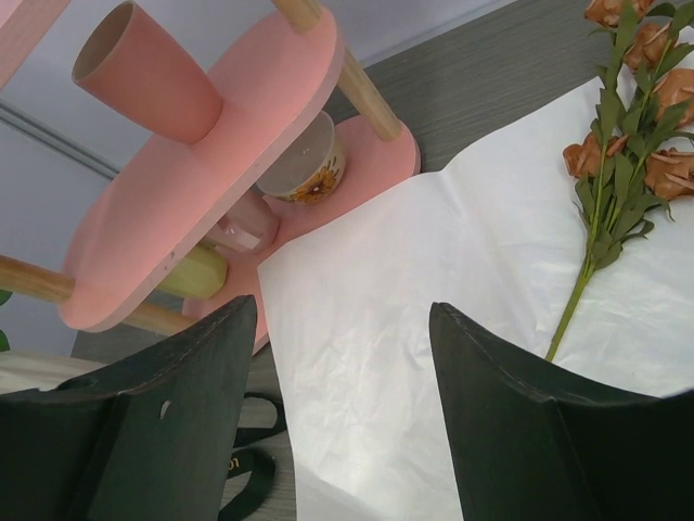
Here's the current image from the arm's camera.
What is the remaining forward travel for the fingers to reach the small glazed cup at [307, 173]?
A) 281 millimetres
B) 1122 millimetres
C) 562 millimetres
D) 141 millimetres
A
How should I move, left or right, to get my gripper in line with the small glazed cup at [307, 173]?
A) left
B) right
A
